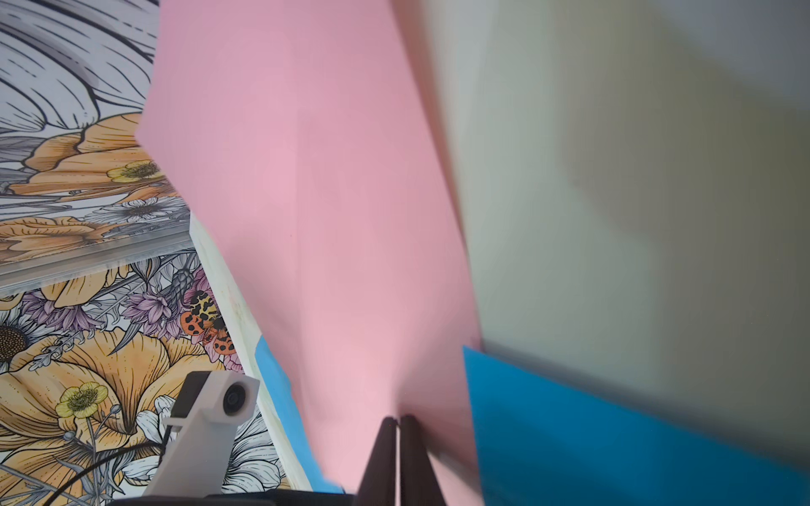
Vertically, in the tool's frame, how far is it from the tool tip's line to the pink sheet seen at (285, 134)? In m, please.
up: 0.083
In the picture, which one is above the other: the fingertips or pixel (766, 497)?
the fingertips
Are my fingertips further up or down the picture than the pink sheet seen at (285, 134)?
down
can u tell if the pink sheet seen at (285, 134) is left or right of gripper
left
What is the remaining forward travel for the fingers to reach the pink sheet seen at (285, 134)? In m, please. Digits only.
0.023
